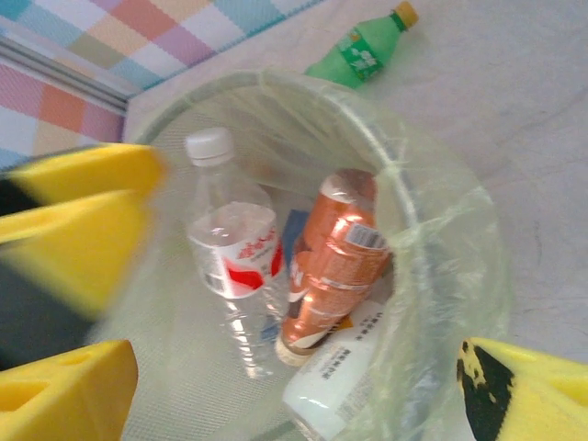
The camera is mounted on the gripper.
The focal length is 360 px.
### If someone crossed the green bottle located at (358,56) over to the gripper's opposite side, would it move left or right as seen by the camera? Answer in JSON.
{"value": "left"}

### If you cropped rows off the bottom of the photo one at a time, which of the white-labelled bottle located at (340,390) or the green bottle located at (358,56) would disappear first? Answer in JSON.
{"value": "the white-labelled bottle"}

